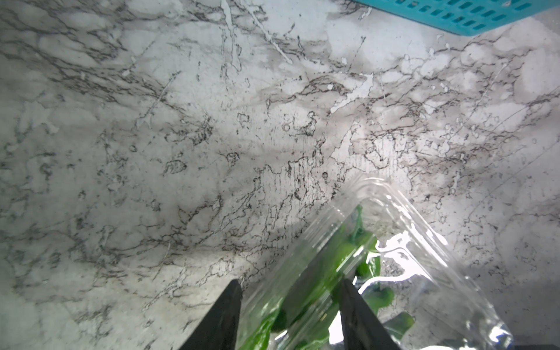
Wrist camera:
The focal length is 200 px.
How far must the jaws travel forward to reach the level of the teal basket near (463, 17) (inches)? Roughly is fine. Digits only.
5
Where does the container near (378, 238) sit laterally compared with the fingertips (inches)? Roughly is fine. Digits only. Count right as positive.
3
Would the container near (378, 238) remain out ahead of the end effector after it moves 1 inch forward? (Y/N)
Y
Please say if the teal basket is on the left or right of the tool.
right
on the wrist cam picture how far up or down is the teal basket from where the fingers aim
Use inches. Roughly is fine. Digits only. Count up as positive.
5
